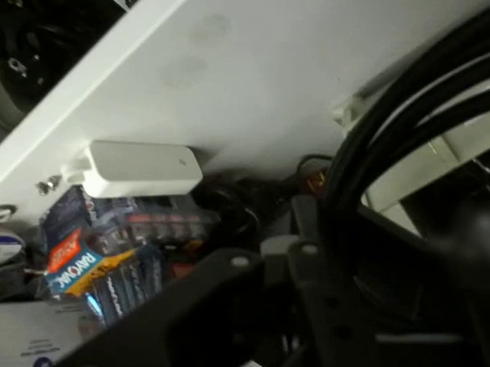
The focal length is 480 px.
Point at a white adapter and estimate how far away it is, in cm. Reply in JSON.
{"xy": [145, 168], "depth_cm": 26.6}
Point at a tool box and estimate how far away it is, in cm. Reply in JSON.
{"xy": [393, 198], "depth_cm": 27.0}
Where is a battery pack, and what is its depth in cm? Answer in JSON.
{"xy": [75, 265], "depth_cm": 26.4}
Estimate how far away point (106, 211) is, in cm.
26.4
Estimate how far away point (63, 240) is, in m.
0.272
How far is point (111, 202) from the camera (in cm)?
26.5
